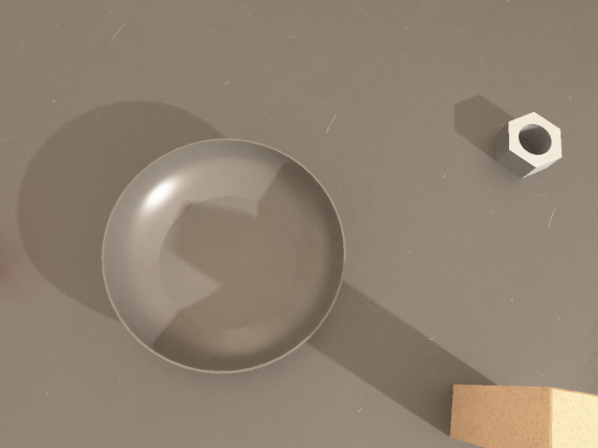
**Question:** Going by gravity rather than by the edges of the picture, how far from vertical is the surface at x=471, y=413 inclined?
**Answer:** 0 degrees

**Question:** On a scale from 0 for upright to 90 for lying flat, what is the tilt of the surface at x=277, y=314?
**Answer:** 64 degrees

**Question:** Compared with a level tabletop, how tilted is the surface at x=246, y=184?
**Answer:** 30 degrees

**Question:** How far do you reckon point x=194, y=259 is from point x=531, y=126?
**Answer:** 25.8 centimeters

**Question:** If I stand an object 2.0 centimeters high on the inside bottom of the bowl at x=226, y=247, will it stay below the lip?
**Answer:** yes

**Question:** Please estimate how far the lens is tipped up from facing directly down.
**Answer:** 18 degrees

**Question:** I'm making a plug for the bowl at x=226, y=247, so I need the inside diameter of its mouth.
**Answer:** 14.1 centimeters

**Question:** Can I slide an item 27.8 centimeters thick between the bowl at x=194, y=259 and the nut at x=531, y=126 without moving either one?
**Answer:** no

